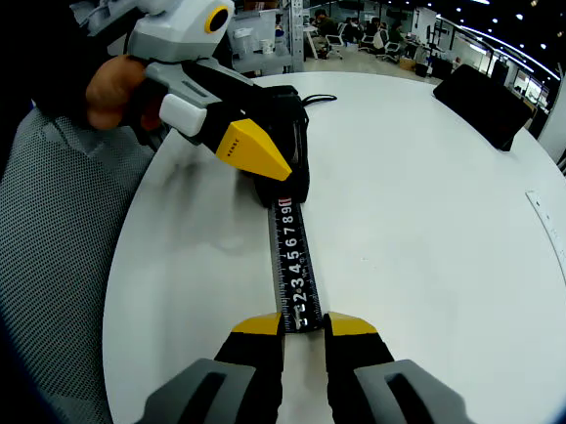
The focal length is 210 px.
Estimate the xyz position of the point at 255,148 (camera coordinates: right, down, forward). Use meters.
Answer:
(-0.018, -0.041, 0.129)

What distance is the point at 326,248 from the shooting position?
152 millimetres

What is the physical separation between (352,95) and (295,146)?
27.4cm

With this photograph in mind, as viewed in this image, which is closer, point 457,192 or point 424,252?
point 424,252

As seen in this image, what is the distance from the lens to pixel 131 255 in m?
0.163

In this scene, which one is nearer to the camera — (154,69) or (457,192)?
(154,69)

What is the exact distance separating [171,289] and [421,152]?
30.9 centimetres

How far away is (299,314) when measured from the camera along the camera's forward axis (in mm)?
109

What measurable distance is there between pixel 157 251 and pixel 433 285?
23.5cm

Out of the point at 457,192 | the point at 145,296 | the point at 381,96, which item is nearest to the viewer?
the point at 145,296

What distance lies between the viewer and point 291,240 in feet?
0.461

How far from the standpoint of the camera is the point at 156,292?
14.0 centimetres

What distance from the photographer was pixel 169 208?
19.4 centimetres

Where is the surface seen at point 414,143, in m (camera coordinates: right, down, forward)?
(0.176, -0.095, 0.228)

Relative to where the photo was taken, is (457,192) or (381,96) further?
(381,96)

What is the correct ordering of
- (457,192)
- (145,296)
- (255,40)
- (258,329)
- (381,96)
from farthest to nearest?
(255,40) > (381,96) > (457,192) > (145,296) > (258,329)

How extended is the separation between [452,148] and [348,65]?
3656mm

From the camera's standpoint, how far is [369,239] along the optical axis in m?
0.152

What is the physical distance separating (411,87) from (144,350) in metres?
0.664

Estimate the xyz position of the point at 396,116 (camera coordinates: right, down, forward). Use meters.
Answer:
(0.180, -0.156, 0.273)

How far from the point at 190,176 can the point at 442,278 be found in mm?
270

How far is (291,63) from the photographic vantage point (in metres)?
0.779

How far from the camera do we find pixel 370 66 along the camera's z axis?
9.284 ft
